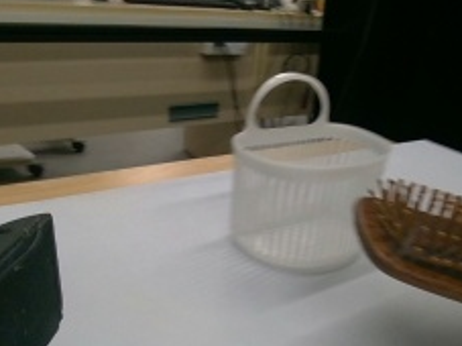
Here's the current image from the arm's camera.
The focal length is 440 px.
Check this for me: is the small white slotted basket at x=310, y=167 narrower than 2.6 inches? True or false?
false
the move from the small white slotted basket at x=310, y=167 to the handle at x=283, y=78 in camera left/right, up/down, forward/back?
0.4 inches left, 3.1 inches up, 2.3 inches forward
